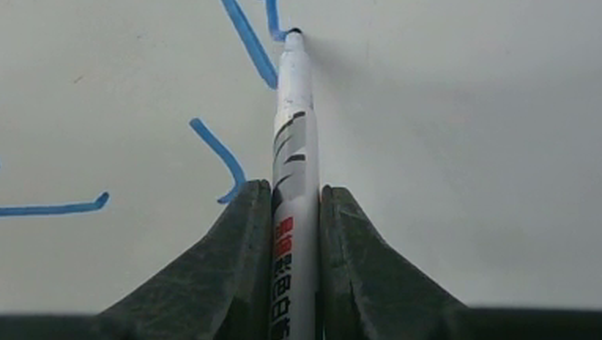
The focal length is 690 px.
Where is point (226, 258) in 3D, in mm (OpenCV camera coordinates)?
(-11, 13, 100)

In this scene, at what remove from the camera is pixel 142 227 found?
0.672 feet

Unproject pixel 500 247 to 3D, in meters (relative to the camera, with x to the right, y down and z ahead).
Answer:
(0.067, 0.026, 0.231)

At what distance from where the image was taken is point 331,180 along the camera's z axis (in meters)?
0.202

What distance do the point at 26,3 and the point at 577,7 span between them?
0.138m

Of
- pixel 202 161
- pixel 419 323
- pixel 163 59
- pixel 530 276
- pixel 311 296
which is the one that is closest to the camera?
pixel 419 323

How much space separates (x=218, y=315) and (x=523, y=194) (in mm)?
159

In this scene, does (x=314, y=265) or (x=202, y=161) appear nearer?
(x=314, y=265)

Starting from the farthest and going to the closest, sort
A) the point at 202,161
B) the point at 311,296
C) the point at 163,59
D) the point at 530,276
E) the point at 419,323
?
the point at 530,276 → the point at 202,161 → the point at 163,59 → the point at 311,296 → the point at 419,323

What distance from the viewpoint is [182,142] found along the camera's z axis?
0.187 m

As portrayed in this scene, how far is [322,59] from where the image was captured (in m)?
0.176

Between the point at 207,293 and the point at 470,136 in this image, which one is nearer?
the point at 207,293

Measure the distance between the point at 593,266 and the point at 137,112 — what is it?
168 millimetres

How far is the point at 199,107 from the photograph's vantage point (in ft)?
0.595

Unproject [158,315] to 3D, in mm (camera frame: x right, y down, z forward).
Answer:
(-16, 16, 79)

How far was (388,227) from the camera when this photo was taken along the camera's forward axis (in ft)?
0.713

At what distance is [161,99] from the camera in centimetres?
17.8

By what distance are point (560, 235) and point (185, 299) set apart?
17.8 centimetres

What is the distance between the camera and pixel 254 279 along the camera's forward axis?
9.4 centimetres

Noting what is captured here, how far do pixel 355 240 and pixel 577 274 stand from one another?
6.56 inches

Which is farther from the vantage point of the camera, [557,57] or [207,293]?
[557,57]

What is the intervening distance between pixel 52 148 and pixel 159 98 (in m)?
0.033

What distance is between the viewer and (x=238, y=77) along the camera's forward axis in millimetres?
177
